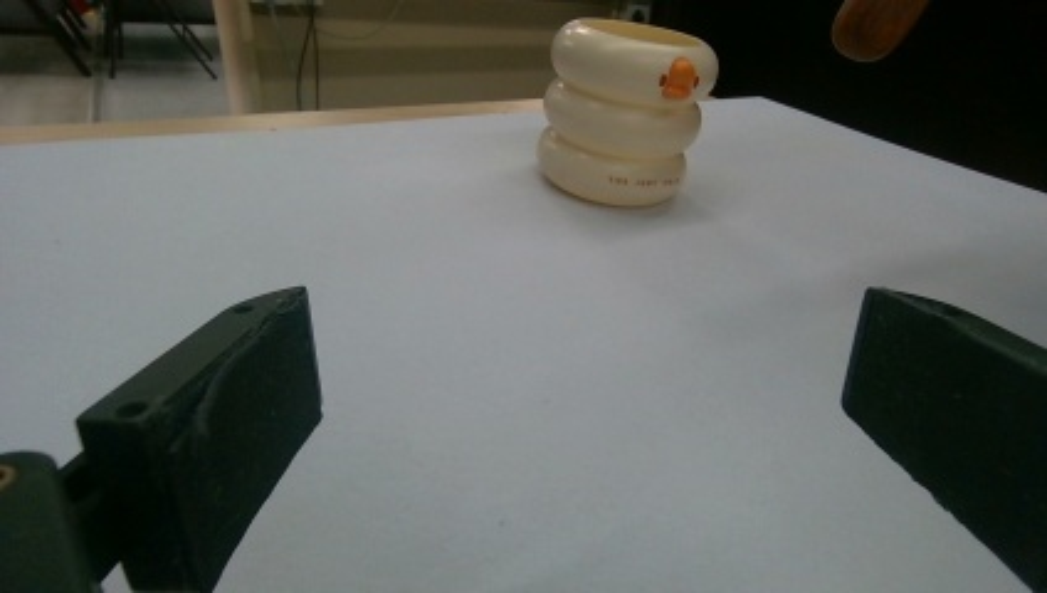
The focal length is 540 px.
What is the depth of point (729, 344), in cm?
24.4
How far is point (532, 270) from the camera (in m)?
0.28
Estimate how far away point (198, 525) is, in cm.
6.1
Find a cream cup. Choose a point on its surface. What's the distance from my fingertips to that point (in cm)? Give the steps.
Where the fingertips would meet: pixel (571, 306), depth ≈ 11.2 cm
Cream cup: pixel (640, 65), depth ≈ 29.6 cm
Ahead = object depth - fingertip depth = 29.6 - 11.2 = 18.4 cm
Right of the fingertips ≈ 5.5 cm
Down from the fingertips ≈ -13.0 cm
Distance = sqrt(ahead^2 + right^2 + down^2) = sqrt(18.4^2 + 5.5^2 + (-13.0)^2) = 23.2 cm
